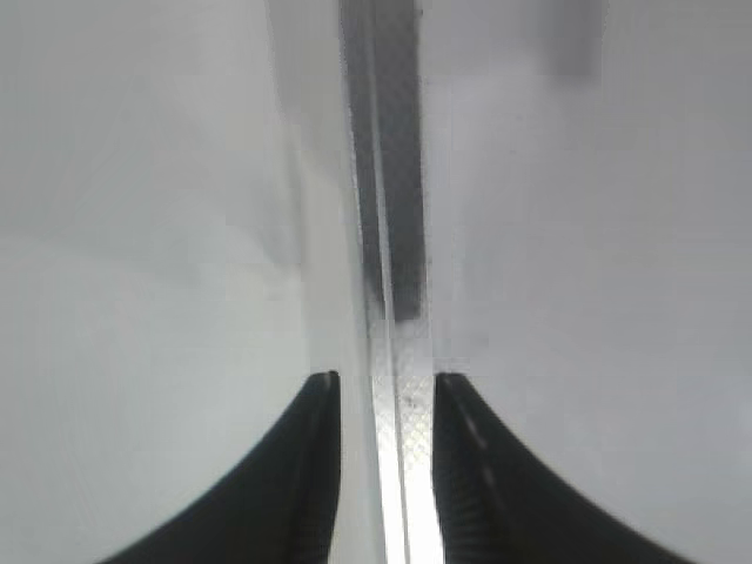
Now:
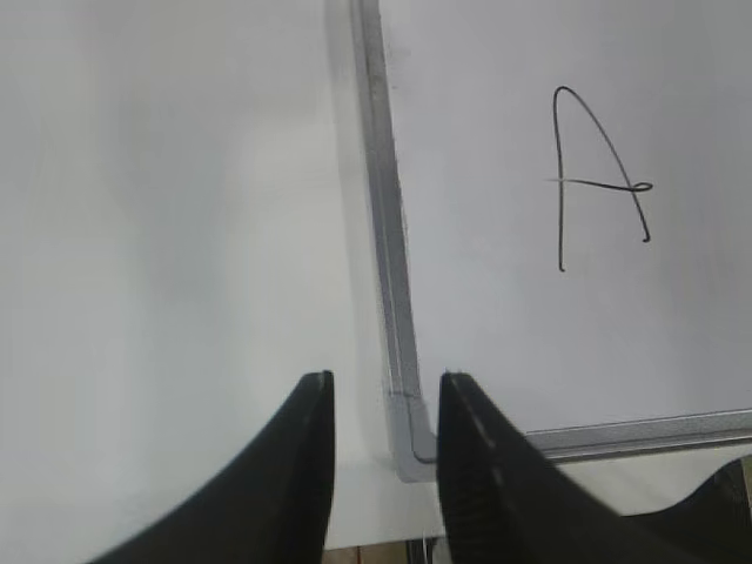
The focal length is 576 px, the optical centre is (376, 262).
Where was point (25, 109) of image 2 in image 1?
out of view
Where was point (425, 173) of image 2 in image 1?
out of view
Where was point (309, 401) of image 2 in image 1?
on the gripper
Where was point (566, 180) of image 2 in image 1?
out of view
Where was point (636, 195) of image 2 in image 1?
out of view
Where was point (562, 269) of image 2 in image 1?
out of view
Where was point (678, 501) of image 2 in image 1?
out of view
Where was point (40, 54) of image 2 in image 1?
out of view
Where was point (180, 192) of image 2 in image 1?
out of view
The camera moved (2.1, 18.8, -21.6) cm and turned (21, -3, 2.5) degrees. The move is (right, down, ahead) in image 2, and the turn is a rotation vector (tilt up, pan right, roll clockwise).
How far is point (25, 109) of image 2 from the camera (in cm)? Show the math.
Same point in image 1: out of view, so can't triangulate
Estimated depth ≈ 34.2 cm
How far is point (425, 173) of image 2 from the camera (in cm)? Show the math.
Same point in image 1: out of view, so can't triangulate
Estimated depth ≈ 33.3 cm
